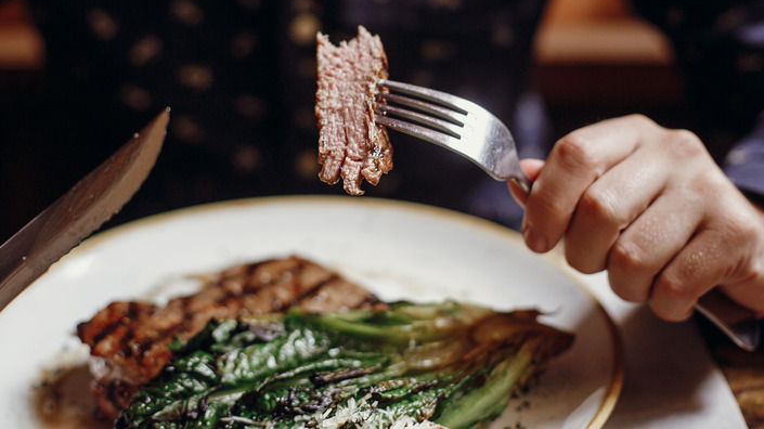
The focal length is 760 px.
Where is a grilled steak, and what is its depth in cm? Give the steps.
Pixel: (183, 317)
Opposite edges: (90, 361), (333, 272)
Apparent span = √((333 − 90)² + (361 − 272)²) = 259 px
Physical span ≈ 11.7 cm
Depth = focal length × physical span ÷ apparent span = 760 × 11.7 ÷ 259 = 34.3 cm
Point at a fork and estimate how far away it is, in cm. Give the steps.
Pixel: (505, 165)
Opposite edges: (382, 80), (759, 337)
Apparent span = √((759 − 382)² + (337 − 80)²) = 456 px
Physical span ≈ 17.6 cm
Depth = focal length × physical span ÷ apparent span = 760 × 17.6 ÷ 456 = 29.3 cm
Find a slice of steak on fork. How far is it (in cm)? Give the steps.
Pixel: (351, 112)
Opposite edges: (353, 194), (360, 27)
Apparent span = √((360 − 353)² + (194 − 27)²) = 167 px
Physical span ≈ 6.5 cm
Depth = focal length × physical span ÷ apparent span = 760 × 6.5 ÷ 167 = 29.6 cm
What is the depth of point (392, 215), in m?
0.445
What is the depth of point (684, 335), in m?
0.363
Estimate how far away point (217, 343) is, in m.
0.328
